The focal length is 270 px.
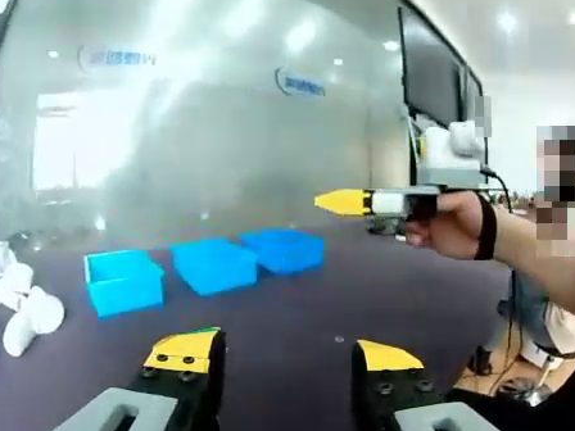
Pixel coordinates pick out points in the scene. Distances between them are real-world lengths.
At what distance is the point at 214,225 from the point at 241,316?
489 millimetres

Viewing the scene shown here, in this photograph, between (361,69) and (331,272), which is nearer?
(331,272)

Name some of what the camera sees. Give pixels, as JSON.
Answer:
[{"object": "glass wall", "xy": [231, 89]}]

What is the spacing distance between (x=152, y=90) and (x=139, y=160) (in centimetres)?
19.8

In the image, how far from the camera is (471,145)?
0.730 ft

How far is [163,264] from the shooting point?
21.39 inches

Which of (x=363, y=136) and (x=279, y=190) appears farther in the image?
(x=363, y=136)

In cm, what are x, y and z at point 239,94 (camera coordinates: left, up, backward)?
(15.1, 37.9, -78.4)

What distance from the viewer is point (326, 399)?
0.629 ft

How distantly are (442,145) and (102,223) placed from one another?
73.4cm

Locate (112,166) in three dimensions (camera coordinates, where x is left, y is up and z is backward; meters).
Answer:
(0.450, 0.127, -0.587)

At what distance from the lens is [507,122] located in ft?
8.09

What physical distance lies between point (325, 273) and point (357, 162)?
0.78 meters

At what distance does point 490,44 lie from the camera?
1847mm

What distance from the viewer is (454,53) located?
82.94 inches

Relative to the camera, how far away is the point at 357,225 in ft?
3.43

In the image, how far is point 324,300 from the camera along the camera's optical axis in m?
0.39

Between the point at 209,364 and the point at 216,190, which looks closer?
the point at 209,364
